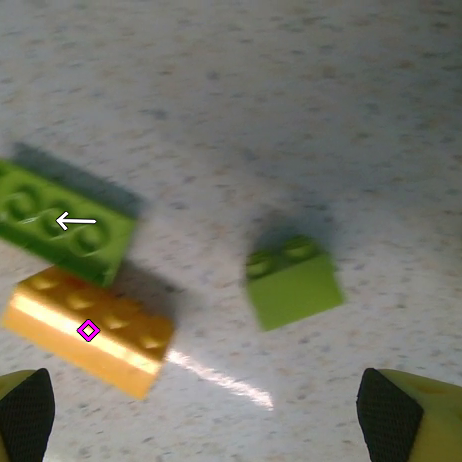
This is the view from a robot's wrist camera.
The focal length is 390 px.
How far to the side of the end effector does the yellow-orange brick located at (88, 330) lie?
left 4.3 centimetres
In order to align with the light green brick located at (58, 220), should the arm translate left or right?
left
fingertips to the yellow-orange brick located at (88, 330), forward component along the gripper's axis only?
4.8 centimetres
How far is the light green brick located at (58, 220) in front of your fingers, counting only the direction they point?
8.2 centimetres
